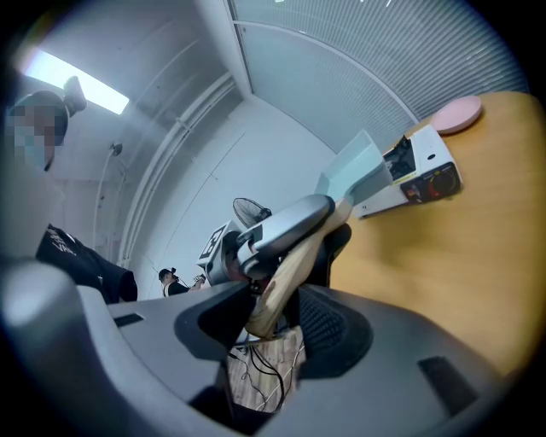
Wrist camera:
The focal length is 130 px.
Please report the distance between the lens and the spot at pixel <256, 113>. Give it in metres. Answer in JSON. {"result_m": 1.6}
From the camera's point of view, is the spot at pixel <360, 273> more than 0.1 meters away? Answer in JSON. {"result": true}
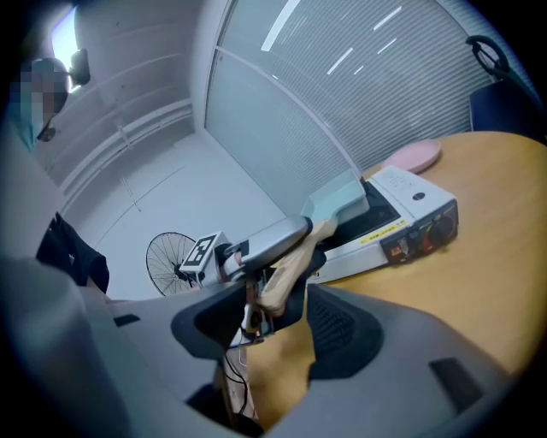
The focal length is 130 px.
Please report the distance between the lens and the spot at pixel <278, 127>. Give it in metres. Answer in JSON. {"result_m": 0.9}
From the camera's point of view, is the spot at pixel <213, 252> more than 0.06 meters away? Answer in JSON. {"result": true}
